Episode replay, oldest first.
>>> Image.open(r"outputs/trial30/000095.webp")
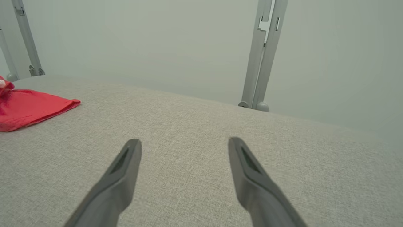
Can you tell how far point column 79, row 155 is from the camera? It's 26.0 centimetres away.
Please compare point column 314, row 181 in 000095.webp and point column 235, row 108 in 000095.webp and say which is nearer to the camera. The closer one is point column 314, row 181 in 000095.webp.
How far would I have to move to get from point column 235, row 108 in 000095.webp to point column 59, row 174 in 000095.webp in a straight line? Around 30.1 centimetres.
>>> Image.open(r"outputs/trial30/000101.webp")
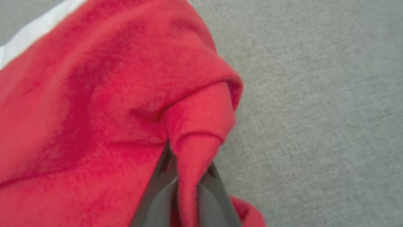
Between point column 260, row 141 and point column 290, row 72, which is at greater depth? Point column 290, row 72, by depth.
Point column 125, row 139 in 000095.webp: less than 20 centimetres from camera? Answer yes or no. No.
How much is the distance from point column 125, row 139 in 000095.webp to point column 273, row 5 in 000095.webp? About 54.2 centimetres, straight-line.
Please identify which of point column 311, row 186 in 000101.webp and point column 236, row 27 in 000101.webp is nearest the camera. I'd say point column 311, row 186 in 000101.webp.
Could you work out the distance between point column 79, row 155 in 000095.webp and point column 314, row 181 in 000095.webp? That's roughly 28.5 centimetres.
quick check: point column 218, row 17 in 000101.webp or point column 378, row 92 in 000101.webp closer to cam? Looks like point column 378, row 92 in 000101.webp.
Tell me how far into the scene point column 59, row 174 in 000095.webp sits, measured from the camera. The camera is 23.1 centimetres from point column 59, row 174 in 000095.webp.
